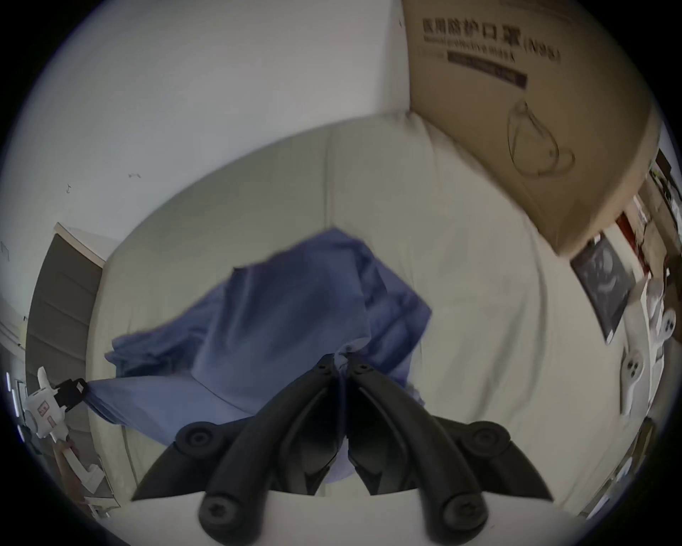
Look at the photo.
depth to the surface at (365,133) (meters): 0.406
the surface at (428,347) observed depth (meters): 0.186
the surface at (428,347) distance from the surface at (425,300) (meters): 0.052
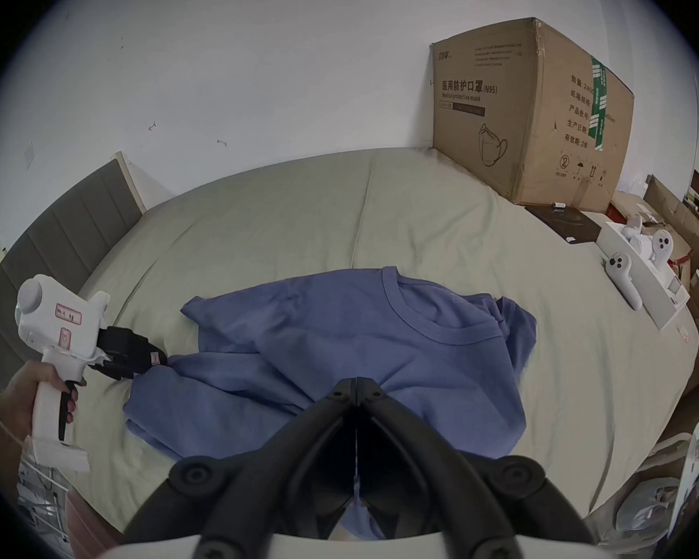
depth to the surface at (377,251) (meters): 0.360
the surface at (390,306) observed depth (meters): 0.278
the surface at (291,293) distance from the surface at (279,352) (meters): 0.100
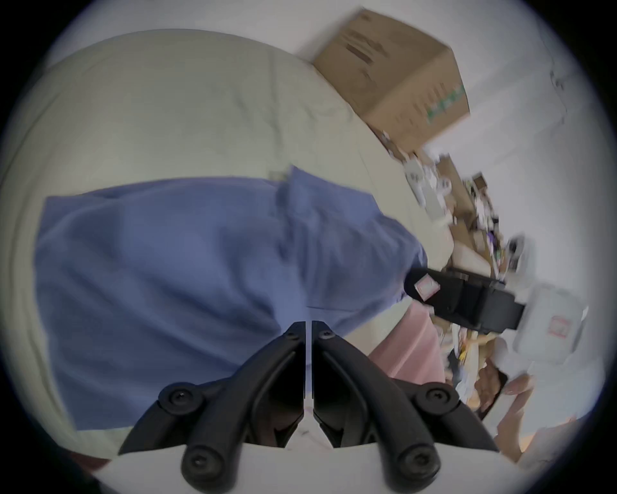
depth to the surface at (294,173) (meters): 0.217
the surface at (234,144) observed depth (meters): 0.181
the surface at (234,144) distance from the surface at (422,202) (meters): 0.627
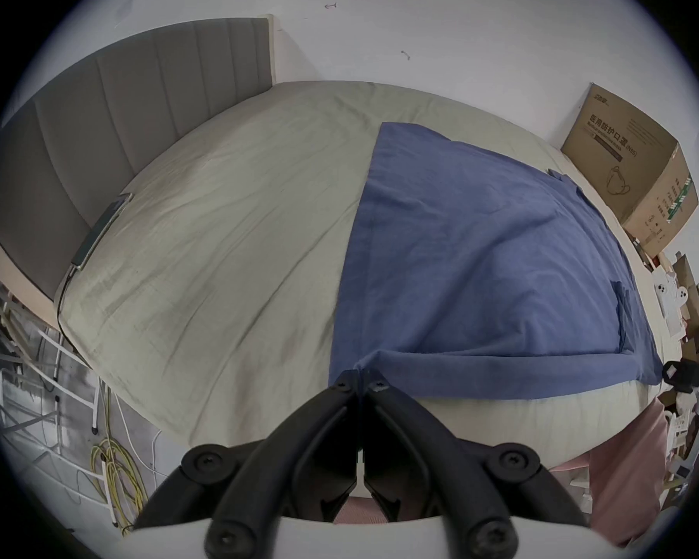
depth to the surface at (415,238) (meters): 0.203
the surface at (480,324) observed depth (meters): 0.153
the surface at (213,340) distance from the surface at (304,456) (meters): 0.130
